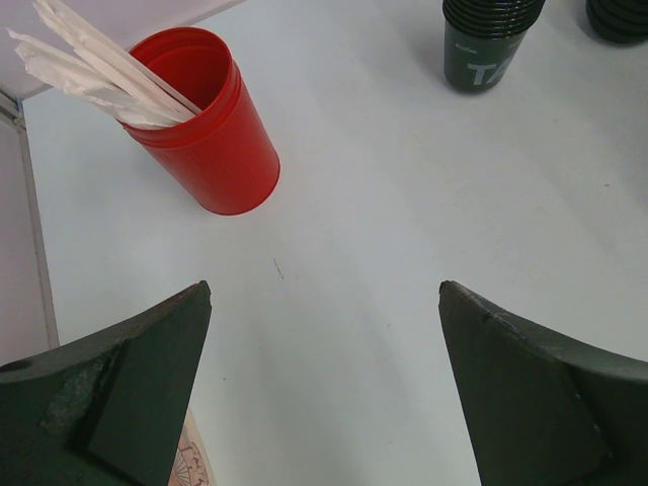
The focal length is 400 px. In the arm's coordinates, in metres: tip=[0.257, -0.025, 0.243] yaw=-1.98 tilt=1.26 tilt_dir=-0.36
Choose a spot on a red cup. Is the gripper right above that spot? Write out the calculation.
Red cup: pixel (219, 154)
Spot straight below the gripper: (365, 357)
Error right in the picture ~ -0.111 m
Error up in the picture ~ 0.157 m
Picture right, in the arm's axes = (cos(yaw), sin(yaw)) = (cos(-1.98), sin(-1.98)) = (-0.398, -0.917)
Picture up, in the arm's axes = (-sin(yaw), cos(yaw)) = (0.917, -0.398)
Move = error right * picture right + error up * picture up = -0.111 * (-0.398, -0.917) + 0.157 * (0.917, -0.398) = (0.188, 0.039) m
Target = tip + move = (0.257, -0.025) + (0.188, 0.039) = (0.445, 0.014) m
Distance to move = sqrt(0.188**2 + 0.039**2) = 0.192 m
Lined up (within 0.02 m)? 0.192 >= 0.02, so no
